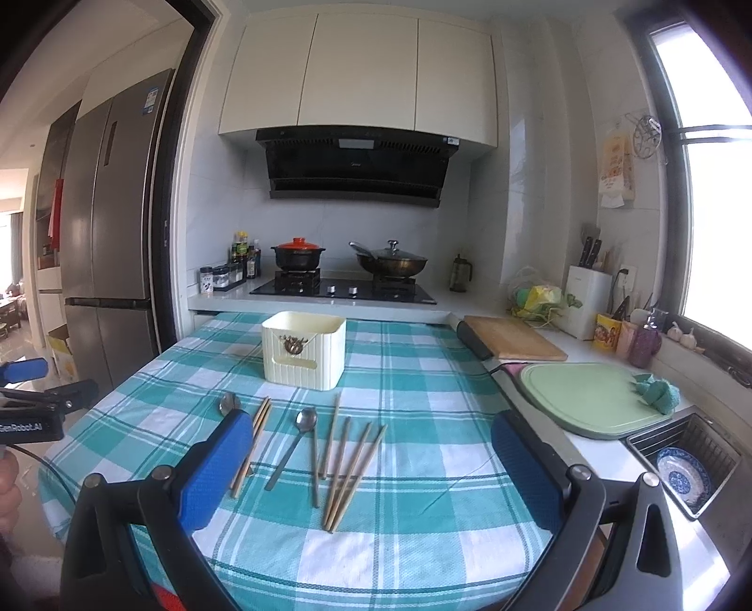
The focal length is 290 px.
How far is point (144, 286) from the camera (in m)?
0.92
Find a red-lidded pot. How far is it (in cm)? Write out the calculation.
Position in the image: (299, 255)
Edge pixels: (275, 254), (320, 254)
Span in pixels = 320 - 275 = 45 px
Actual span ≈ 20.4 cm
Distance from the camera = focal length * actual span / span in pixels = 290 * 20.4 / 45 = 131.5 cm
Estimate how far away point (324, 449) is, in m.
0.42
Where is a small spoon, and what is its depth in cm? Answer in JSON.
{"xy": [306, 416], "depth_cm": 46.7}
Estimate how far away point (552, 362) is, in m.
0.61
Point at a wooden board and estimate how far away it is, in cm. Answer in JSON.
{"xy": [507, 338], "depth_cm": 73.5}
